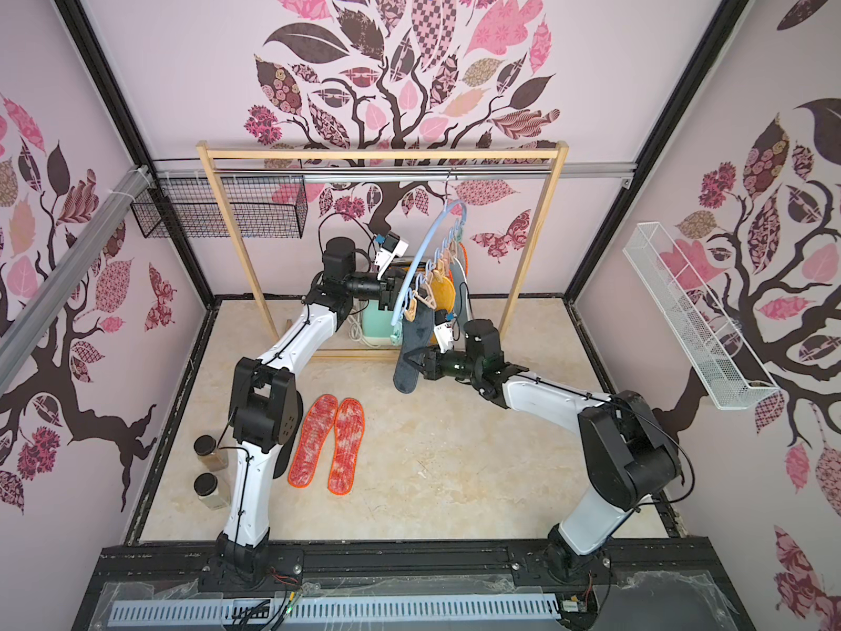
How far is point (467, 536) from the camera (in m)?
0.802
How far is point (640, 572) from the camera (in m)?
0.746
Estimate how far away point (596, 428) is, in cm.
48.2
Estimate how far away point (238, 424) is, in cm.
59.4
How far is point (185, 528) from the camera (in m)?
0.812
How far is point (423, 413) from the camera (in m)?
0.980
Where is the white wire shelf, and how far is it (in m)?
(726, 364), 0.682 m
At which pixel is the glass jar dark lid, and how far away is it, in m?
(213, 458), 0.823 m
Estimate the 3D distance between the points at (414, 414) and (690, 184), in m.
0.774
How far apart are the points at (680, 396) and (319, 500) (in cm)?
83.4
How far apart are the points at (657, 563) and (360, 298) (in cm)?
80.6
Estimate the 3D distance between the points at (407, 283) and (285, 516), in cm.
57.5
